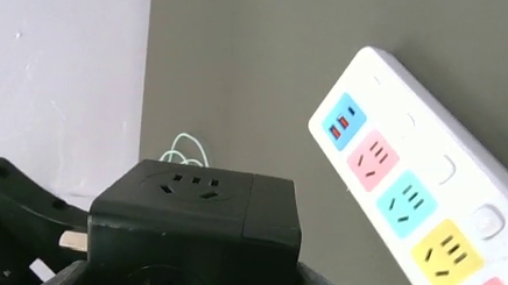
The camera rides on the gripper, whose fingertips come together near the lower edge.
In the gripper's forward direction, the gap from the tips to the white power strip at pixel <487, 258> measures 6 cm.
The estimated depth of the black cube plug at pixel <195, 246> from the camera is 12 cm.
